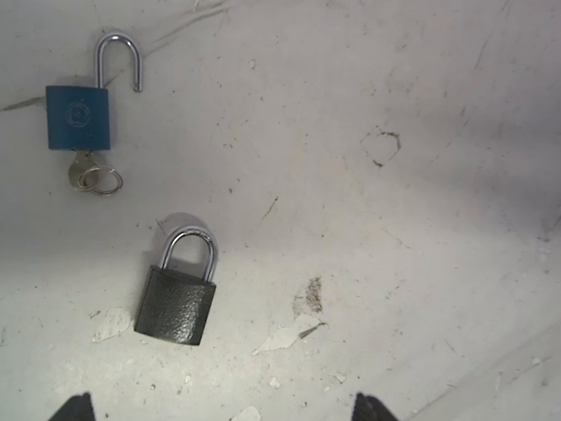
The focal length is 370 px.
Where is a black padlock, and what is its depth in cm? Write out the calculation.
Pixel: (179, 295)
Endpoints: (149, 273), (214, 292)
Span in the image = sqrt((214 - 149)^2 + (292 - 273)^2) = 68 px
Real span: about 3.1 cm
Depth = focal length * real span / span in the image = 370 * 3.1 / 68 = 16.9 cm
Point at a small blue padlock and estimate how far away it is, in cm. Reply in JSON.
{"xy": [78, 106], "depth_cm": 15.3}
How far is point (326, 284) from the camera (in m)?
0.200
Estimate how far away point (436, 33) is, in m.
0.208
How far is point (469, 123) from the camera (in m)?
0.218
